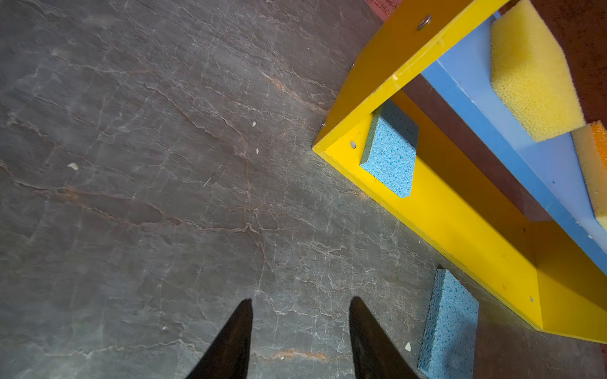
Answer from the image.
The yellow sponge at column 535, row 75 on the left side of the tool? No.
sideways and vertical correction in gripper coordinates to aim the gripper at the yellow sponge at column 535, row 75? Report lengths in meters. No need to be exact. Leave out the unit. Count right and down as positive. 0.17, -0.09
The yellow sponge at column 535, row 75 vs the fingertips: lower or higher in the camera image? Higher.
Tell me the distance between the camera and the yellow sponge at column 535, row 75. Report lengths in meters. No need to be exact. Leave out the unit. 0.15
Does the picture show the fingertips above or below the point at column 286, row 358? Above.
